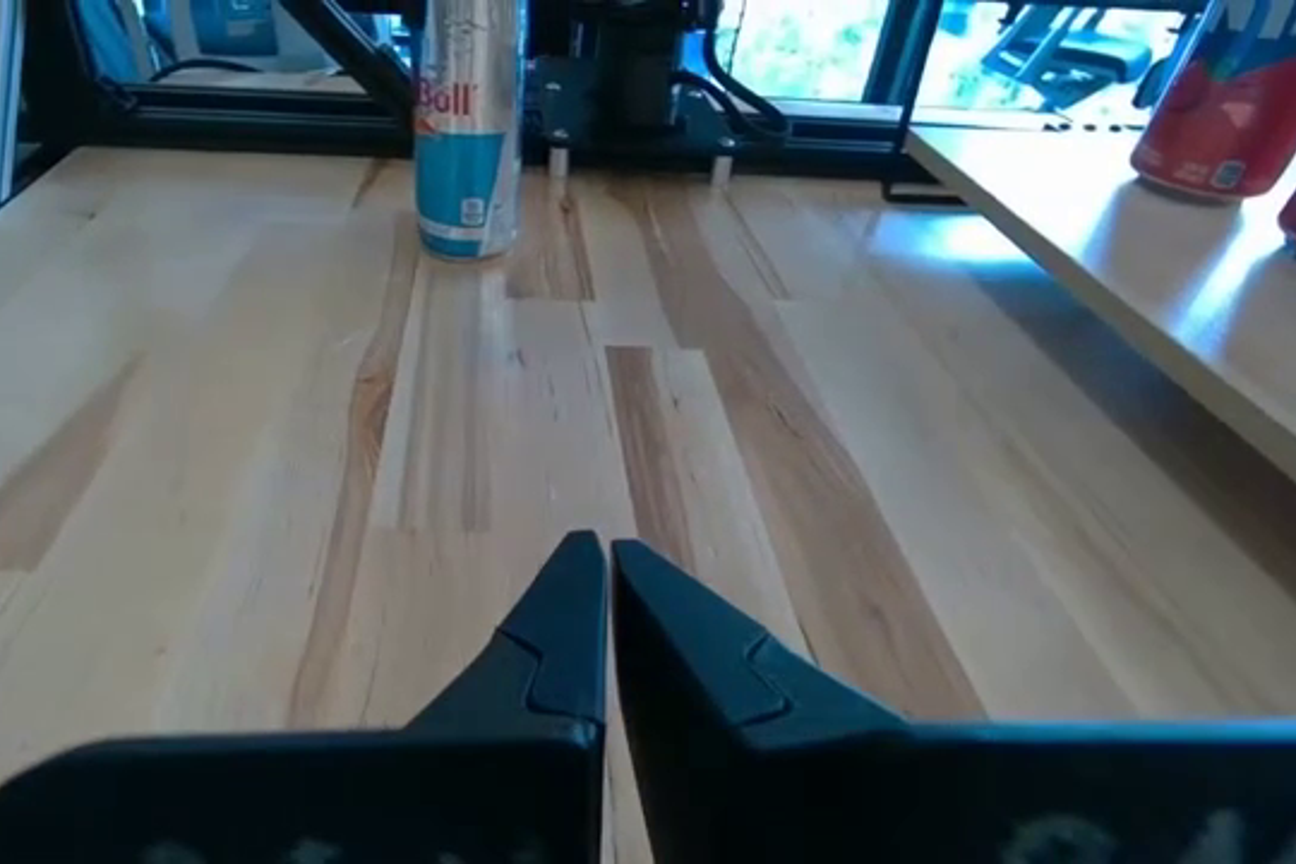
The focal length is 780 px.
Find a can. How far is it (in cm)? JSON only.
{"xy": [469, 46], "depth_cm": 33.7}
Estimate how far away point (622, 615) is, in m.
0.086
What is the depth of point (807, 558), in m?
0.254
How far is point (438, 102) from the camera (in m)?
0.362
